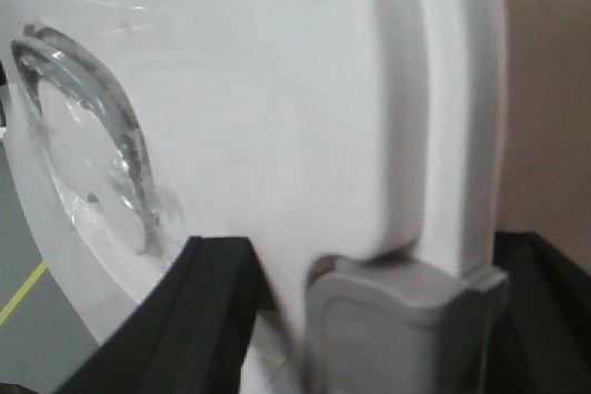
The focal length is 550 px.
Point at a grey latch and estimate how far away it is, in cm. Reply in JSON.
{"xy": [398, 329], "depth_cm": 7.9}
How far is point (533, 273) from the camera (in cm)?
9.1
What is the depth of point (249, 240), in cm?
11.0
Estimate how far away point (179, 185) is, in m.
0.140
